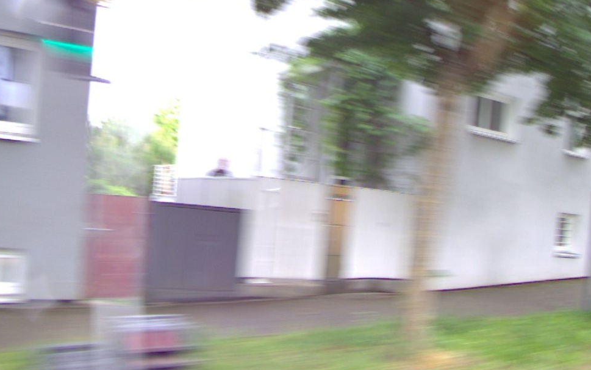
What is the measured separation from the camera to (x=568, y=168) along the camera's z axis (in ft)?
40.5

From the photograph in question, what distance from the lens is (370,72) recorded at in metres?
10.9

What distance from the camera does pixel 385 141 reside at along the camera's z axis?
10.6 metres

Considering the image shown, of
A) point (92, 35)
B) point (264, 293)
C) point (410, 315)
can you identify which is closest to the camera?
point (92, 35)

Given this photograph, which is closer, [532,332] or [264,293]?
[532,332]

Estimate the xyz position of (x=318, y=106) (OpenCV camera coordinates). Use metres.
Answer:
(0.40, -1.49, 12.18)

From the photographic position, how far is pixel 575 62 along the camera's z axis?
729 centimetres

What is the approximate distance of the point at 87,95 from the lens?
7139 millimetres

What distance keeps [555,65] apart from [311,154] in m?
5.70

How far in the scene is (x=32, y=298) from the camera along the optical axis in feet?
22.8

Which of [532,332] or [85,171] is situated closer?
[532,332]

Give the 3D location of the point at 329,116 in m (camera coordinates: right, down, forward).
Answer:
(0.56, -1.13, 10.60)

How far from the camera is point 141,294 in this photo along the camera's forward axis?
25.0 ft

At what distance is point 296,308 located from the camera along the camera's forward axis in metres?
8.05

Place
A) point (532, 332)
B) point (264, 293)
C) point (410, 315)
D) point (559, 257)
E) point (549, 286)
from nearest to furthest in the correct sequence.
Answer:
point (410, 315), point (532, 332), point (264, 293), point (549, 286), point (559, 257)

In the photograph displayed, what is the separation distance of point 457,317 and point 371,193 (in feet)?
8.96

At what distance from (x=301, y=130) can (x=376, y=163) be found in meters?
2.35

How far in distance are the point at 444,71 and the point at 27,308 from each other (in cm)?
520

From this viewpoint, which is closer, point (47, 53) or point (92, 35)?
point (92, 35)

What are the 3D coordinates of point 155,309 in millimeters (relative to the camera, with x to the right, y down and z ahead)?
(-1755, 1503, 7344)

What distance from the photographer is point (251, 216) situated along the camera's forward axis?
846cm

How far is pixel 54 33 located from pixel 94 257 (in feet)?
13.6

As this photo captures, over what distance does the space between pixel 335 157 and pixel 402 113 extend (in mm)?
1288
